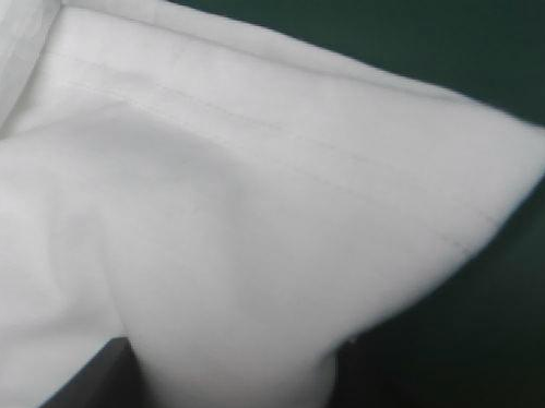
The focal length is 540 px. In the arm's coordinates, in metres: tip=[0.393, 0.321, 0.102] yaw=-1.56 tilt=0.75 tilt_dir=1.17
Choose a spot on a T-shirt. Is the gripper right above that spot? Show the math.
T-shirt: pixel (204, 218)
Where the gripper would land: (230, 378)
Gap right in the picture: about 0.000 m
Gap up in the picture: about 0.036 m
Picture right, in the arm's axes = (cos(yaw), sin(yaw)) = (cos(-1.56), sin(-1.56)) = (0.011, -1.000)
Picture up, in the arm's axes = (-sin(yaw), cos(yaw)) = (1.000, 0.011)
Move = gap right * picture right + gap up * picture up = 0.000 * (0.011, -1.000) + 0.036 * (1.000, 0.011) = (0.036, 0.000) m
New position = tip + move = (0.393, 0.321) + (0.036, 0.000) = (0.429, 0.321) m
Length of the move = sqrt(0.036^2 + 0.000^2) = 0.036 m
Lined up (within 0.02 m)? 0.036 >= 0.02, so no
